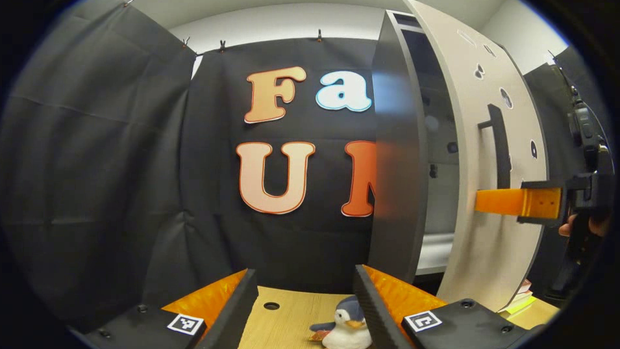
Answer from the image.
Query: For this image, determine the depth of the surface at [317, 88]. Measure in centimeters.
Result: about 80 cm
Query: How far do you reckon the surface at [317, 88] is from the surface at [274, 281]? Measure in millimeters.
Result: about 932 mm
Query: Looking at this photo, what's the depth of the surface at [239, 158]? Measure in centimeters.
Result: about 81 cm
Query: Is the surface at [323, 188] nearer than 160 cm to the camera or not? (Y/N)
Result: Y
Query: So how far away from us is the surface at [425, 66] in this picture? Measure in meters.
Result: about 0.53 m
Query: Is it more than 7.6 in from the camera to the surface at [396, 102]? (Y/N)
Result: Y
